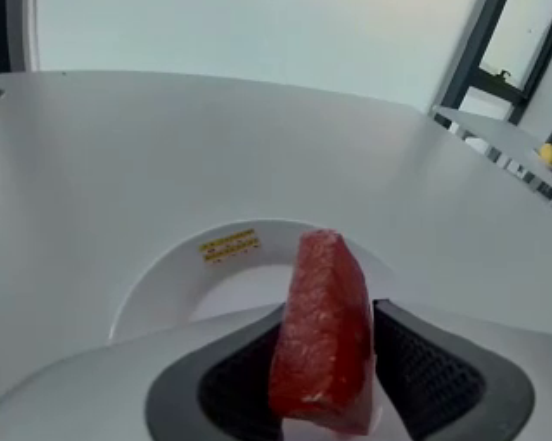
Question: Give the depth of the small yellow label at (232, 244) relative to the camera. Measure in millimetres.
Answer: 157

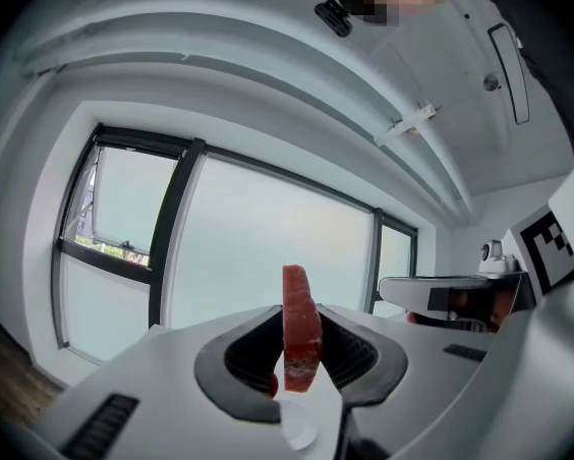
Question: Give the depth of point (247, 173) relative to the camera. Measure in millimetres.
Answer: 1040

